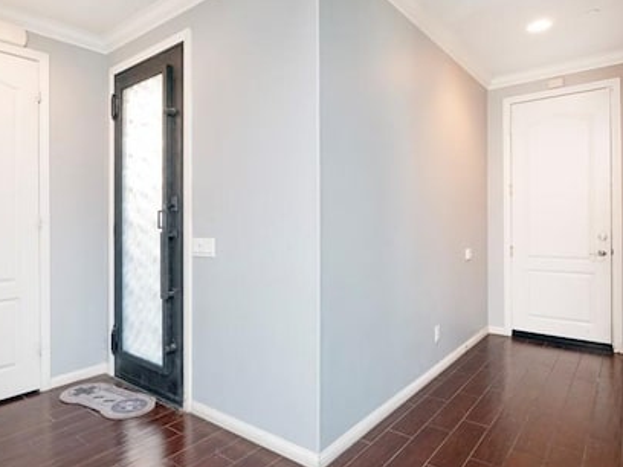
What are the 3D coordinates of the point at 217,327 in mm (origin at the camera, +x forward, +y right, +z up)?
(2751, -592, -583)

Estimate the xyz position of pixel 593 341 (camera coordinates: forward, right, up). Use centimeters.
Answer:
(455, 266, -102)

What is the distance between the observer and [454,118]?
4056 mm

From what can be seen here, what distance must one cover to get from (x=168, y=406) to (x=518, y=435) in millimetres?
2173

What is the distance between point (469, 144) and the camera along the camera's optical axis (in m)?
4.43

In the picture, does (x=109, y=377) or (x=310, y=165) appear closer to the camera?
(x=310, y=165)

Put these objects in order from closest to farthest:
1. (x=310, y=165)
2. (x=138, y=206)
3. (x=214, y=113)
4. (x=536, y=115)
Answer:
(x=310, y=165)
(x=214, y=113)
(x=138, y=206)
(x=536, y=115)

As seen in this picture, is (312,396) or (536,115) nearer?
(312,396)

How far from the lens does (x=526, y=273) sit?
4.86 meters

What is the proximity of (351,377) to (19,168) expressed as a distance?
2.68m

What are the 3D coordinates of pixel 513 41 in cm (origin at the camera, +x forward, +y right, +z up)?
(392, 171, 164)

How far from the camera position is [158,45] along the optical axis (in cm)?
306

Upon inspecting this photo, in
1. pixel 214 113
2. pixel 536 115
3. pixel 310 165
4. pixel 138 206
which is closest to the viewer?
pixel 310 165

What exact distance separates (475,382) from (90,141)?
3.57 m

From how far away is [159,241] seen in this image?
122 inches

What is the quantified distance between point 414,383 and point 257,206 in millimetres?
1805

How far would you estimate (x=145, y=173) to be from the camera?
3212 millimetres

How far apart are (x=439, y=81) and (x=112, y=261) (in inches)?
120

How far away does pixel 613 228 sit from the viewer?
4.43 metres

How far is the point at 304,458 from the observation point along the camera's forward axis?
2.33 meters

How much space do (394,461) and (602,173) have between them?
3.55 m

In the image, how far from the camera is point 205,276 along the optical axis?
2.80 metres

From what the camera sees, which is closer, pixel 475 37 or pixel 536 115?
pixel 475 37
